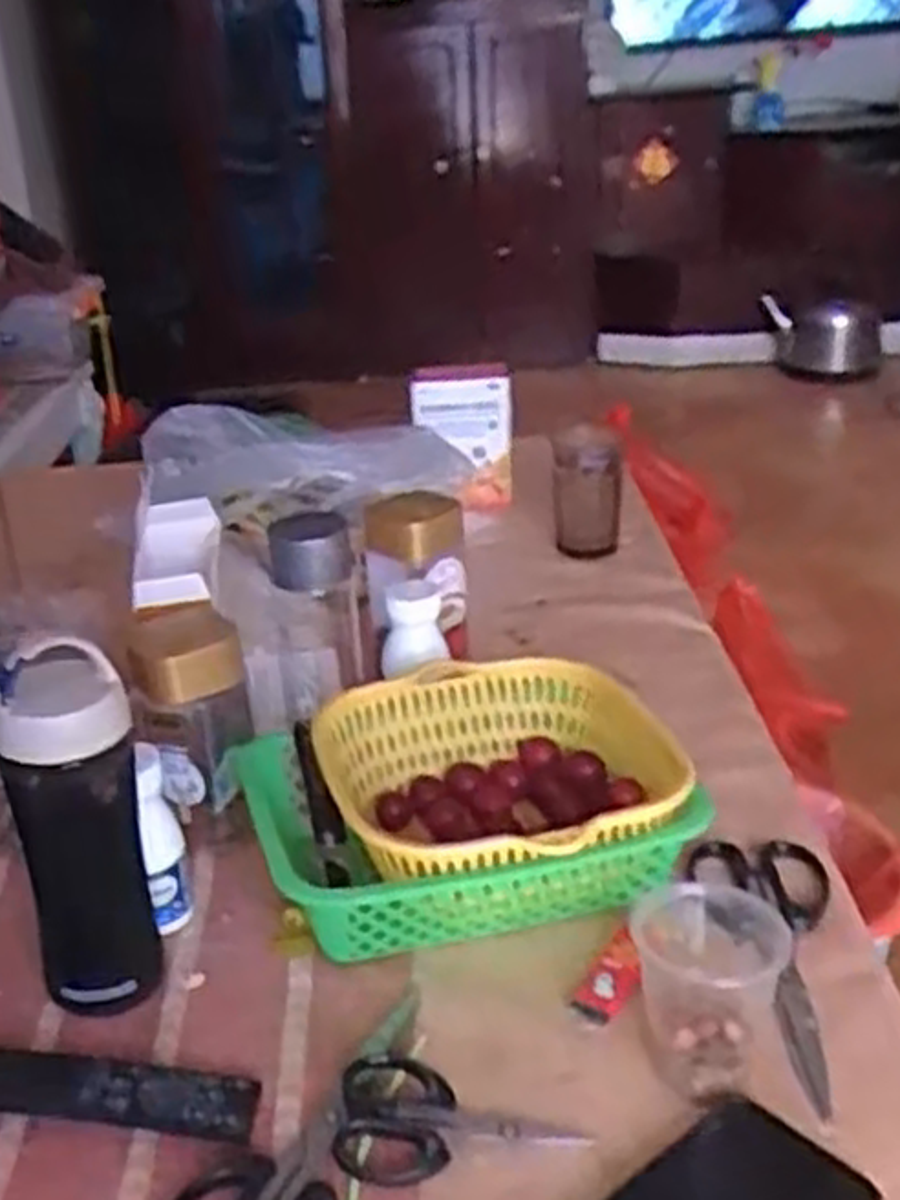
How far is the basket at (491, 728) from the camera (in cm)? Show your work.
Endpoints: (329, 791), (673, 735)
Physical span ≈ 21.0 cm
Apparent span = √((673 − 329)² + (791 − 735)²) = 349 px
Focal length ≈ 1250 px
Distance = focal length × physical span / apparent span = 1250 × 21.0 / 349 = 75.2 cm
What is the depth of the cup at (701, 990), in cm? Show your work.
Endpoints: (707, 882), (707, 1098)
Physical span ≈ 10.2 cm
Apparent span = 1098 − 882 = 216 px
Distance = focal length × physical span / apparent span = 1250 × 10.2 / 216 = 59.0 cm
